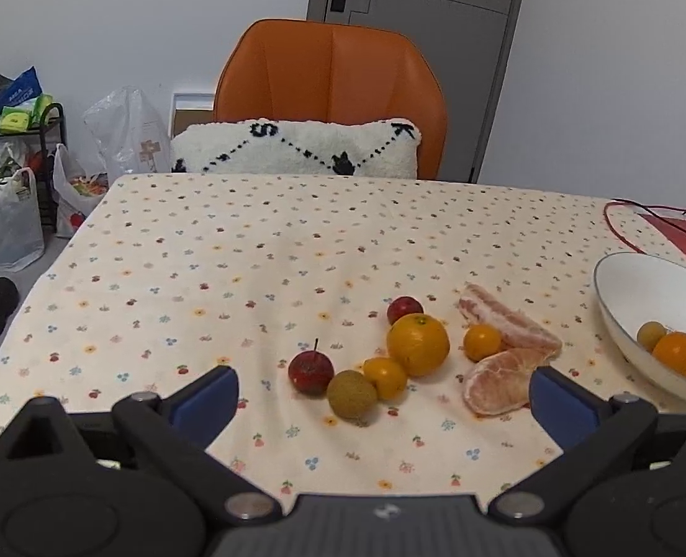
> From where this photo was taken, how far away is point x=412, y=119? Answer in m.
0.922 m
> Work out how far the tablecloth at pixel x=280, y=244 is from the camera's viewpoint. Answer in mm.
399 mm
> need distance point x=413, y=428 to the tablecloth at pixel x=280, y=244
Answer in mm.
209 mm
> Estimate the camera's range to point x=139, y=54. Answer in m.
1.568 m
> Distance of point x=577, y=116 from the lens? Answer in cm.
138.2 cm
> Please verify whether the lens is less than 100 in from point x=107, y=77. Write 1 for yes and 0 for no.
1
